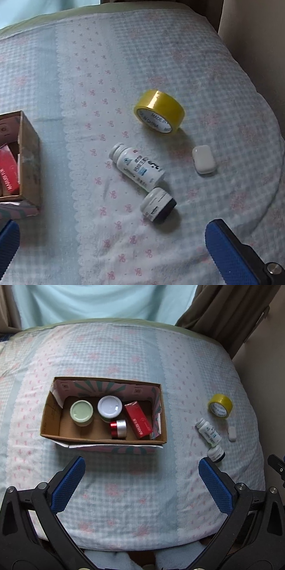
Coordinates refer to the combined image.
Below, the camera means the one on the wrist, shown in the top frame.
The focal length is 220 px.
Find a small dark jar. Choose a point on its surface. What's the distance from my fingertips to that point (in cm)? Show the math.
Where the fingertips would meet: pixel (113, 220), depth ~ 12.9 cm
Small dark jar: pixel (158, 205), depth ~ 35.3 cm
Ahead = object depth - fingertip depth = 35.3 - 12.9 = 22.4 cm
Right of the fingertips ~ 7.6 cm
Down from the fingertips ~ 3.9 cm
Total distance = sqrt(ahead**2 + right**2 + down**2) = sqrt(22.4**2 + 7.6**2 + 3.9**2) = 24.0 cm
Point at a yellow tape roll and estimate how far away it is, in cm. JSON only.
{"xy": [159, 111], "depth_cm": 37.8}
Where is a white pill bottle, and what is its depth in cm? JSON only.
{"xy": [137, 166], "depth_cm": 38.6}
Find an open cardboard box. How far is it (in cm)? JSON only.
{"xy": [31, 161], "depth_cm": 39.0}
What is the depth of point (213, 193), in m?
0.394
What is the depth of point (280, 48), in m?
0.482
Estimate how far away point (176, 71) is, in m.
0.515
